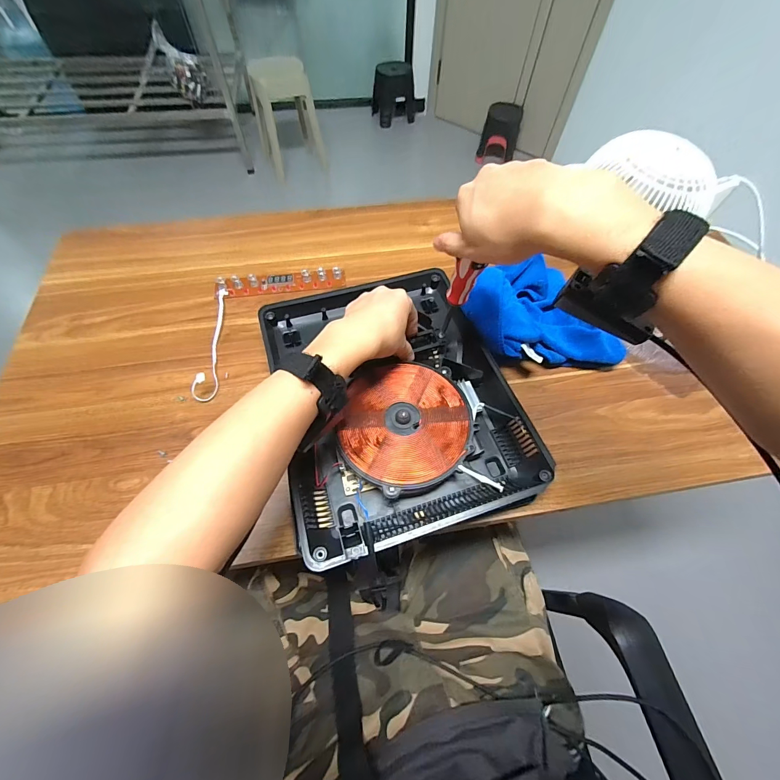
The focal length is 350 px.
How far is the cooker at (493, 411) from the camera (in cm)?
44.7
